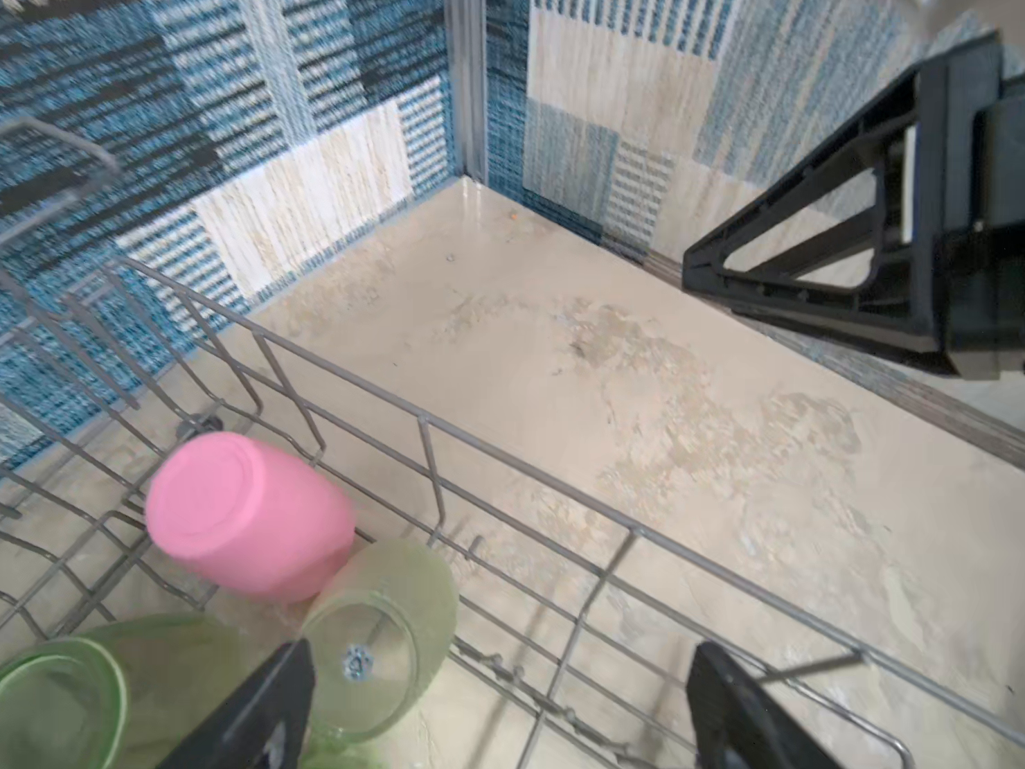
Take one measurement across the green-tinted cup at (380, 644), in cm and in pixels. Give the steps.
Physical size ≈ 5.8 cm
Endpoints: (318, 596), (429, 683)
Apparent size = √((429 - 318)² + (683 - 596)²) = 141 px
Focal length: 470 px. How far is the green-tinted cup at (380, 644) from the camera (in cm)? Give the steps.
Depth = focal length · physical size / apparent size = 470 · 5.8 / 141 = 19.3 cm
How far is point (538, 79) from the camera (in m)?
0.536
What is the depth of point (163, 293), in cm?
45.1
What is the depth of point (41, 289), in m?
0.377
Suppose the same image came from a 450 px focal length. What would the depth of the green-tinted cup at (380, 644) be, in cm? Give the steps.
Depth = focal length · physical size / apparent size = 450 · 5.8 / 141 = 18.5 cm
